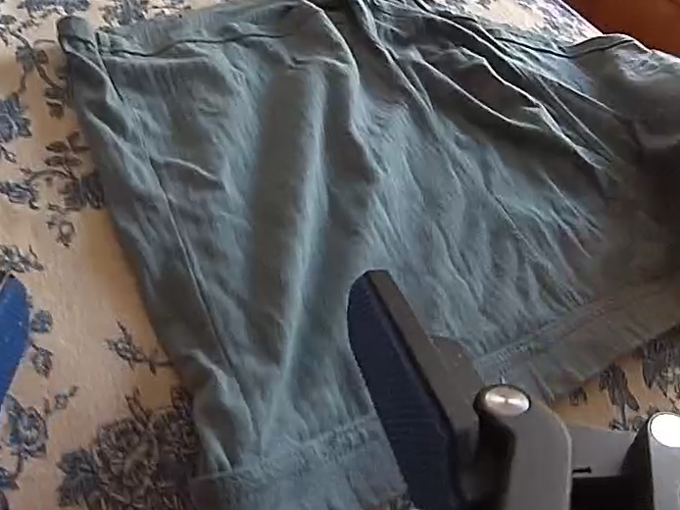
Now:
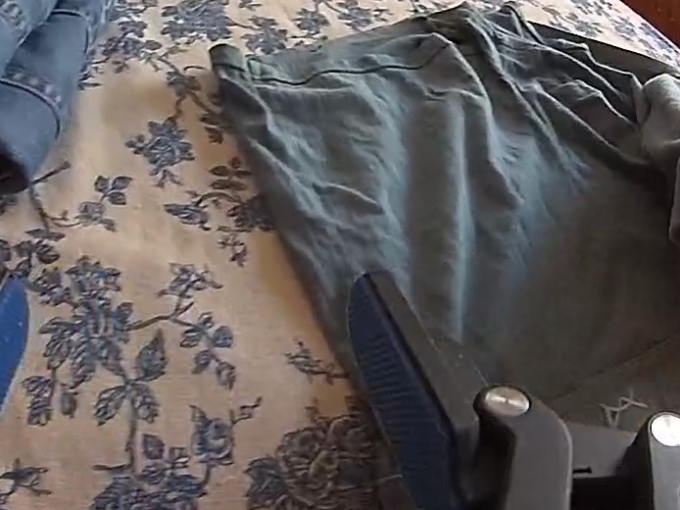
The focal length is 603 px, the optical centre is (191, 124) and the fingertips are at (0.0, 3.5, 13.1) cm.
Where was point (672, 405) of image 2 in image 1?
[558, 394]
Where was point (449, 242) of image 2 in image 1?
[291, 218]
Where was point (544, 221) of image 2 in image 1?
[410, 195]
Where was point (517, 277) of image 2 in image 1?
[371, 255]
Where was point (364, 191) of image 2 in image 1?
[203, 165]
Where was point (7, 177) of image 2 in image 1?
out of view
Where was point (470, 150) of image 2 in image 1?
[330, 120]
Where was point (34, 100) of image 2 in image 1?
out of view
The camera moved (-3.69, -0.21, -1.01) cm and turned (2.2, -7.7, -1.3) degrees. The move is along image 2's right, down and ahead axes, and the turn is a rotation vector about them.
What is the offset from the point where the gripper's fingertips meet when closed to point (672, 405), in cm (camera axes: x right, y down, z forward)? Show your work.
Same point in image 1: (558, 394)
Lens distortion: too large to triangulate
Depth by eye ≈ 15.4 cm
Right of the camera ≈ 18.2 cm
Down from the camera ≈ 10.6 cm
From the fingertips = (right, down, depth) - fingertips = (18.2, 10.6, 15.4) - (0.0, 3.5, 13.1) = (18.2, 7.1, 2.3) cm
Is that point where the fingertips would close? no
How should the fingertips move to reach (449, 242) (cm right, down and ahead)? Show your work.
Same point in image 1: (291, 218)
Lens distortion: too large to triangulate
Depth by eye ≈ 22.0 cm
Right of the camera ≈ 10.2 cm
Down from the camera ≈ 4.7 cm
From the fingertips = (right, down, depth) - fingertips = (10.2, 4.7, 22.0) - (0.0, 3.5, 13.1) = (10.2, 1.2, 8.9) cm
Is that point where the fingertips would close? no
